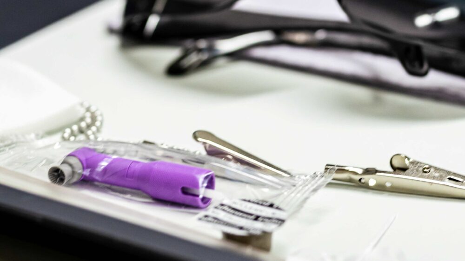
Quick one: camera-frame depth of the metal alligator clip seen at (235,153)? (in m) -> 0.240m
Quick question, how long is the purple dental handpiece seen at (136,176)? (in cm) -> 4.0cm
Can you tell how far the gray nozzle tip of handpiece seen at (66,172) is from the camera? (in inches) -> 9.0in
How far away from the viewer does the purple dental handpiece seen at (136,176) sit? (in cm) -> 22.5cm
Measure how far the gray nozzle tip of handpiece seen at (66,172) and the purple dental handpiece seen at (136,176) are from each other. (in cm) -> 1.8cm
